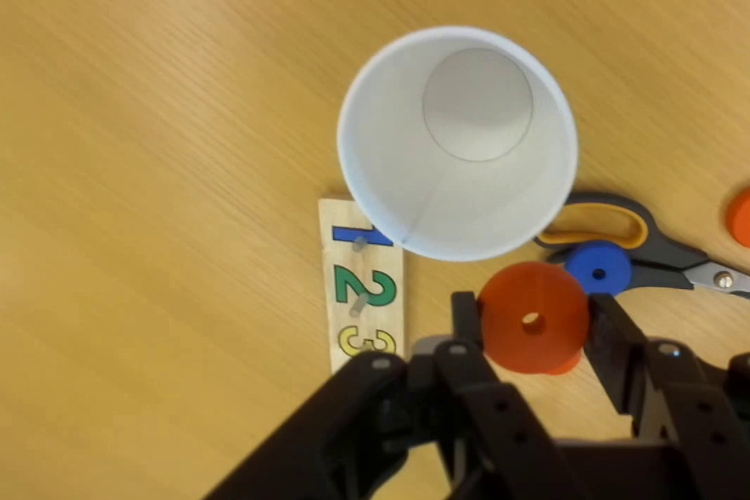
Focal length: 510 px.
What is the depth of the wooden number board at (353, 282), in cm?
34.7
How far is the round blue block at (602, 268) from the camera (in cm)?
30.1
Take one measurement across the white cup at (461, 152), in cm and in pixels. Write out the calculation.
True size ≈ 8.5 cm
Opposite edges: (403, 36), (510, 249)
Apparent size = √((510 - 403)² + (249 - 36)²) = 238 px
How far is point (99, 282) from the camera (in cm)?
38.5
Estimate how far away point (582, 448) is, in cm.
9.5
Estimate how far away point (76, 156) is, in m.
0.34
